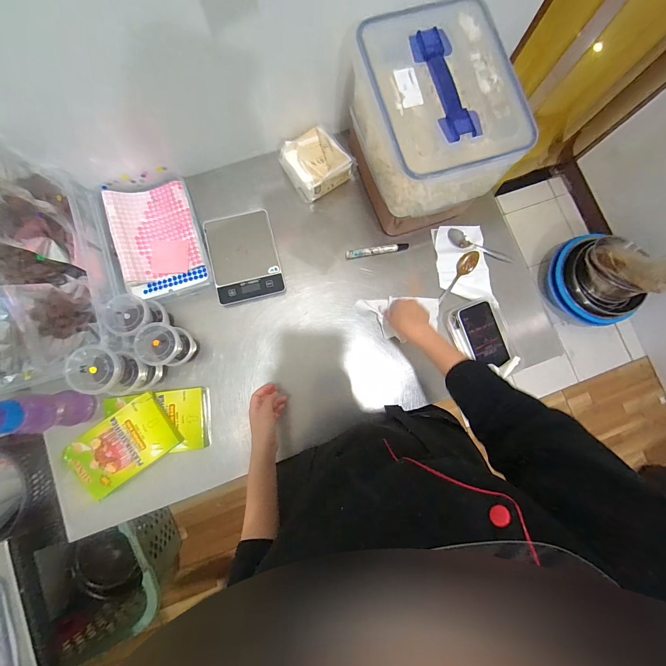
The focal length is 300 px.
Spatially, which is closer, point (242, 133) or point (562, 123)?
point (242, 133)

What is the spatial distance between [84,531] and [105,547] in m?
0.79

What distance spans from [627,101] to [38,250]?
180.3cm

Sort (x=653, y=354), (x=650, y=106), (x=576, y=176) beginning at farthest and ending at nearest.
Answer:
(x=653, y=354)
(x=576, y=176)
(x=650, y=106)

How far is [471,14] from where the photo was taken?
470 millimetres

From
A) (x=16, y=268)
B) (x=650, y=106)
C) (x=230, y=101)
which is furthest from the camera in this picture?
(x=650, y=106)

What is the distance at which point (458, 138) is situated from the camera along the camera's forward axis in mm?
460

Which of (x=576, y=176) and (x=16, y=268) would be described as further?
(x=576, y=176)

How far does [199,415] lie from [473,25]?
824 millimetres

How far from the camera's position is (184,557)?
1264 millimetres

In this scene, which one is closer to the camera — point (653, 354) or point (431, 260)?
point (431, 260)

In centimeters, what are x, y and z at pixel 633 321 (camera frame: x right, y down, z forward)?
(158.5, -6.1, 160.8)

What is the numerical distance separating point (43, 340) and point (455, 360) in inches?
24.43

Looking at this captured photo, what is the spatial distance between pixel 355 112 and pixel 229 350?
55.2 centimetres

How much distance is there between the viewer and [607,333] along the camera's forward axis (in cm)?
148.4

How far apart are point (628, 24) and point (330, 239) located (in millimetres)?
1269

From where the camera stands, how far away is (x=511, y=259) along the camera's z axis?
28.46 inches

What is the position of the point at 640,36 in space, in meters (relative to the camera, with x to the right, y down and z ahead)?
(0.978, -0.942, 0.968)

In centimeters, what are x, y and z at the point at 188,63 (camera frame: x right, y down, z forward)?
(-30.4, -56.8, 64.1)

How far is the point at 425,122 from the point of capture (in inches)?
18.11

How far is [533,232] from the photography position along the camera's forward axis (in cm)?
157.2

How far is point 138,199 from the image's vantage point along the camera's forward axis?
0.69 meters

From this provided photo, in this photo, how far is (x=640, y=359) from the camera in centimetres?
156.1
